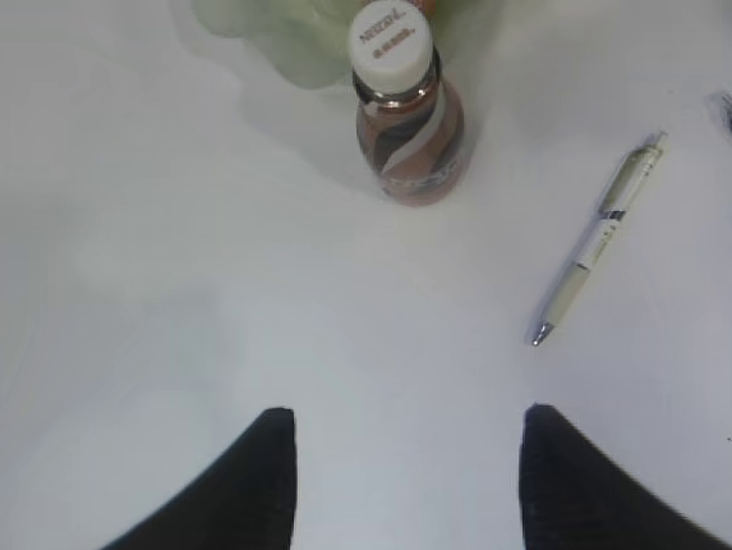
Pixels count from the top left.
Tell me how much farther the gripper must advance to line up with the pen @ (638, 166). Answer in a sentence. To be level with the pen @ (638, 166), the gripper must still advance 27.5 cm.
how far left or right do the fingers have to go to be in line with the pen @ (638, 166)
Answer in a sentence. Measured left/right from the fingertips, the pen @ (638, 166) sits 13.9 cm right.
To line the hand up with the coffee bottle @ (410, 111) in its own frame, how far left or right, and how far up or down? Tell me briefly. Go 0.3 cm right and 4.6 cm up.
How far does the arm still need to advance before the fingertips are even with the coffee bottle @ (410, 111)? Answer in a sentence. The forward offset of the coffee bottle @ (410, 111) from the gripper's fingertips along the gripper's pointing direction is 17.6 cm.
